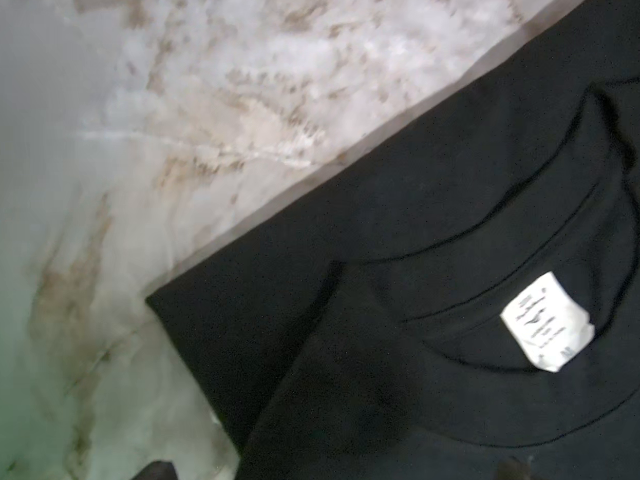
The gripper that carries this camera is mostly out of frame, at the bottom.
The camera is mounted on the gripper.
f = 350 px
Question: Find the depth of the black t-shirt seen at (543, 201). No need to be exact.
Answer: About 141 millimetres.

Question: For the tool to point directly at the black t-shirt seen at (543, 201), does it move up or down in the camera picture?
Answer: Up.

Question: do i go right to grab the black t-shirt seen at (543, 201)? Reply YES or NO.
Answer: YES.

